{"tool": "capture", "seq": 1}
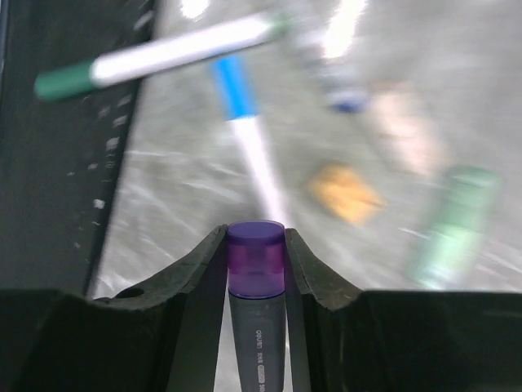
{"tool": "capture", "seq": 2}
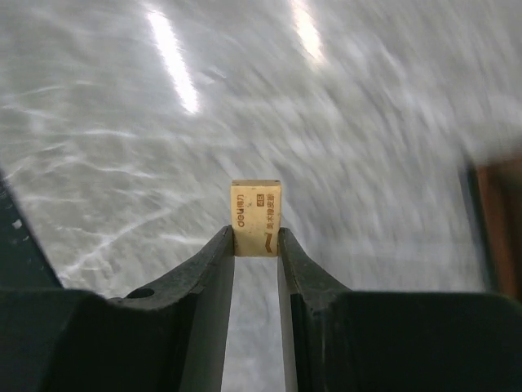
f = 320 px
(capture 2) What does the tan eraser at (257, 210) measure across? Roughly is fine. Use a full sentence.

The tan eraser at (257, 210) measures 2 cm across.

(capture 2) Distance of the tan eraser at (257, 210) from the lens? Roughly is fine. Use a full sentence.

The depth of the tan eraser at (257, 210) is 14 cm.

